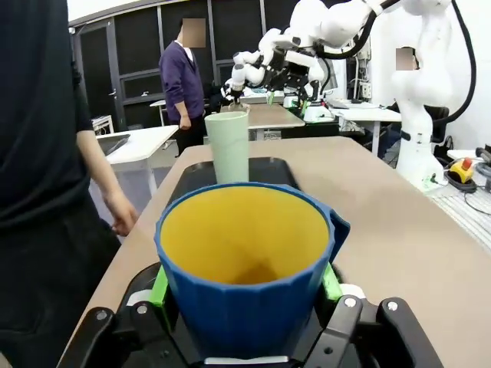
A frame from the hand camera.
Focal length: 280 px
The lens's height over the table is 24 centimetres.
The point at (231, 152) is 9 centimetres above the table.
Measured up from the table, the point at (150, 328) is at 17 centimetres.
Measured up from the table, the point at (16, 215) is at 12 centimetres.
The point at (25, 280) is 4 centimetres above the table.
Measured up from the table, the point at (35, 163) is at 17 centimetres.
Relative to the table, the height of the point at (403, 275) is 0 centimetres.
